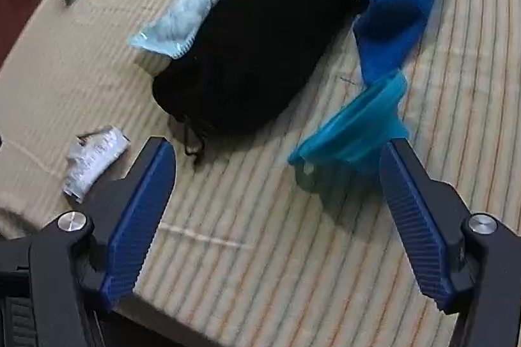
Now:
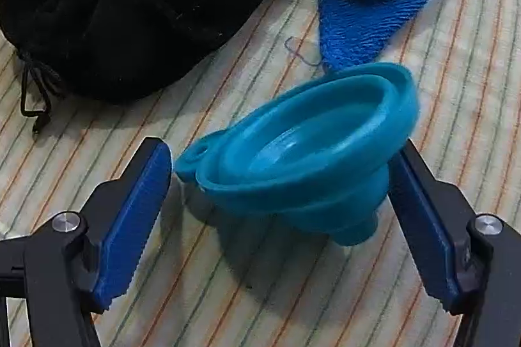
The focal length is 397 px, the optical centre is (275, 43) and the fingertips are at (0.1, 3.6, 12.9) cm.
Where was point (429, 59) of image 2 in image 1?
[434, 64]
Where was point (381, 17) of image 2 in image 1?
[396, 46]
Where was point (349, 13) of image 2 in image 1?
[376, 49]
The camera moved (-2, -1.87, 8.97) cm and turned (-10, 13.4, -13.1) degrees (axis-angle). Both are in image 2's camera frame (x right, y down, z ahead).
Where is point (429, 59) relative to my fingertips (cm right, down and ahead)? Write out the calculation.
Same point in image 1: (434, 64)
Lens distortion: small
With the camera's turn undone = (434, 64) rotated by (10, -13.4, 13.1) degrees = (334, 19)
Shift in x = 334 - 429 = -95 px
Pixels from centre = 334 - 275 = 59 px
Depth = (focal length * move right - pixels from centre * move ahead) / shift = (397 * (-2) - 59 * 8.97) / (-95) = (-794 - 529.23) / (-95) = -1323.23 / (-95) = 13.9 cm
Right of the camera ~ 5.7 cm
Down from the camera ~ 0.6 cm
Offset = (right, down, depth) - fingertips = (5.7, 0.6, 13.9) - (0.1, 3.6, 12.9) = (5.6, -3.0, 1.0) cm
Between the fingers? no
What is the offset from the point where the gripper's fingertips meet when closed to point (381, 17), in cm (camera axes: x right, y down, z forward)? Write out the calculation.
Same point in image 1: (396, 46)
Lens distortion: small
With the camera's turn undone = (396, 46) rotated by (10, -13.4, 13.1) degrees = (305, -6)
Shift in x = 305 - 381 = -76 px
Pixels from centre = 305 - 275 = 30 px
Depth = (focal length * move right - pixels from centre * move ahead) / shift = (397 * (-2) - 30 * 8.97) / (-76) = (-794 - 269.1) / (-76) = -1063.1 / (-76) = 14.0 cm
Right of the camera = (x - centre x) * depth / focal length = (381 - 275) * 14.0 / 397 = 3.7 cm
Down from the camera = (y - centre y) * depth / focal length = (17 - 43) * 14.0 / 397 = -0.9 cm
Offset = (right, down, depth) - fingertips = (3.7, -0.9, 14.0) - (0.1, 3.6, 12.9) = (3.6, -4.5, 1.1) cm
Between the fingers? no
